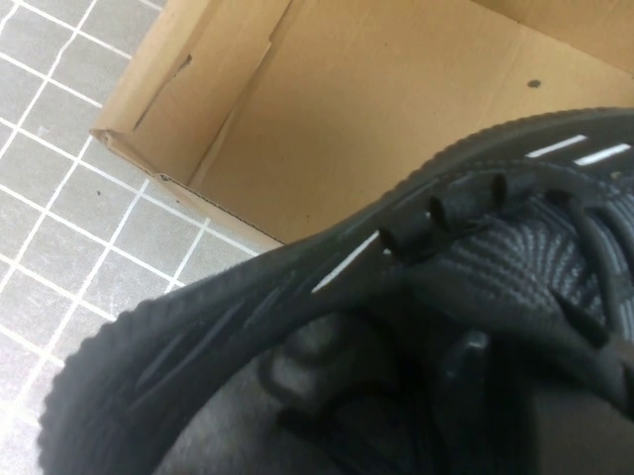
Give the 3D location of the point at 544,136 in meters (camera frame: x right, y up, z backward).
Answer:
(0.065, 0.030, -0.166)

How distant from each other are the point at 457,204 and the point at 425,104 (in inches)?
9.76

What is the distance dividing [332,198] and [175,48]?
132 mm

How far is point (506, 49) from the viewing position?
36.8cm

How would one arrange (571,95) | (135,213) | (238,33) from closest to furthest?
(238,33), (571,95), (135,213)

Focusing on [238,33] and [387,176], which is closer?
[238,33]

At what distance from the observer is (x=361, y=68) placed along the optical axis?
0.377m

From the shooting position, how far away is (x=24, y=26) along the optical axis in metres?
0.417

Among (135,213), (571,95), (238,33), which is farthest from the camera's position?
(135,213)

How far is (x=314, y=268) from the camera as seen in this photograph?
0.135 m

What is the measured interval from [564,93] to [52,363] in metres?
0.356

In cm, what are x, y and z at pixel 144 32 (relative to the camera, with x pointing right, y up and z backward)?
(-11.2, 14.6, -41.0)

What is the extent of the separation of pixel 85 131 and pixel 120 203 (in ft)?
0.185

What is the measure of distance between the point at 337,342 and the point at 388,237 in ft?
0.089

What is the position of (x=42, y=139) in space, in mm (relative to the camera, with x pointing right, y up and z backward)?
(-179, 71, -403)

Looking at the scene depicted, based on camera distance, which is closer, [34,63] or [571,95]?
[571,95]

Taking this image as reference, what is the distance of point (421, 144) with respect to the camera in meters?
0.365

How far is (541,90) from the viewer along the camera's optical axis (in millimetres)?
362

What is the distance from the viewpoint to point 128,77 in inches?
10.52

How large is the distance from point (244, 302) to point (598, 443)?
0.241 feet

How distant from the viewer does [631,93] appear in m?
0.358

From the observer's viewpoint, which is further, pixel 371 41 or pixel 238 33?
pixel 371 41

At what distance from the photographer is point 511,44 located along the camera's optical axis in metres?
0.368
